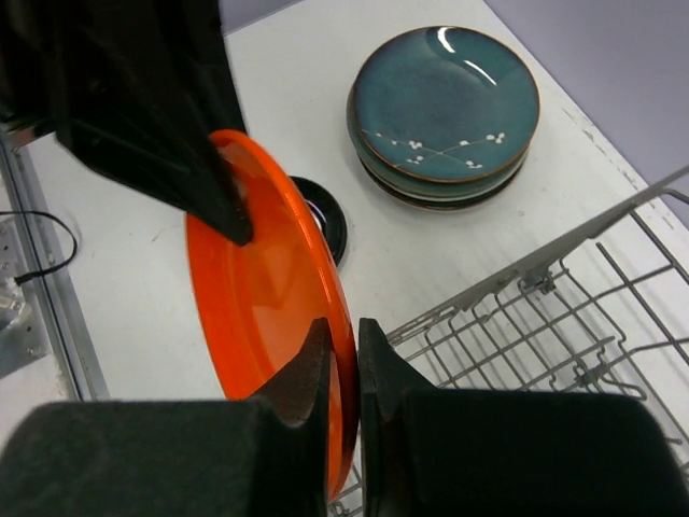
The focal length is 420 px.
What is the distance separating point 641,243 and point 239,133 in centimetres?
51.5

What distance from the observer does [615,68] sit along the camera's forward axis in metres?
0.49

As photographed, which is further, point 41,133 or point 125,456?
point 41,133

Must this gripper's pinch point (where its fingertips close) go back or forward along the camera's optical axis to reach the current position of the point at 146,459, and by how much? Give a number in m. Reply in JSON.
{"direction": "back", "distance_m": 0.117}

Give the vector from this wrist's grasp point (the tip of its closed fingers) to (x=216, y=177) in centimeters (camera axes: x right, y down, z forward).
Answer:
(-5.1, -5.7, 2.0)

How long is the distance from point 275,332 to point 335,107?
0.44 meters

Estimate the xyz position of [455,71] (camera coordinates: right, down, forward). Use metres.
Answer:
(0.127, -0.228, 0.506)

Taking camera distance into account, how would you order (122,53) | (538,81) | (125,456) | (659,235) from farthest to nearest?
(538,81), (659,235), (122,53), (125,456)

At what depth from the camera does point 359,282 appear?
0.50 meters

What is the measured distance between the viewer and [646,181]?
519 mm

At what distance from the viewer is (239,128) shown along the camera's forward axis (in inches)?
6.69

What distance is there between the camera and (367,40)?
2.021 ft

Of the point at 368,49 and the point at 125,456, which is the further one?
the point at 368,49

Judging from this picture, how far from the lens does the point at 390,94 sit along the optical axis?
0.50m

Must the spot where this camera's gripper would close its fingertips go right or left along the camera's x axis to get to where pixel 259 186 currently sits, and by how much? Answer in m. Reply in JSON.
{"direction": "left", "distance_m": 0.036}

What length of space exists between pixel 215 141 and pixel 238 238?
4.8cm

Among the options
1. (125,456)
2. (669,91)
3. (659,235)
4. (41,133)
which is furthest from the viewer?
(659,235)

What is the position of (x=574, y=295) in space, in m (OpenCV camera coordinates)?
(0.251, 0.038, 0.470)

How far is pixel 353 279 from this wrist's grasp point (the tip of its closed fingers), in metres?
0.35

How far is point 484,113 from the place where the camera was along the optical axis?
0.49m

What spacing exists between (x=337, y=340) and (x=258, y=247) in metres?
0.09

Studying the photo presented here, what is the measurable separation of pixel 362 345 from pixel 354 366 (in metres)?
0.01

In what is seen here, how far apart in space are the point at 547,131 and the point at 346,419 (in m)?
0.54

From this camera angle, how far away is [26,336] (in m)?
0.49

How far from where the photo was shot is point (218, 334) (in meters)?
0.24

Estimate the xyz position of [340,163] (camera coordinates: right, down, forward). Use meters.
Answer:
(-0.012, -0.128, 0.552)
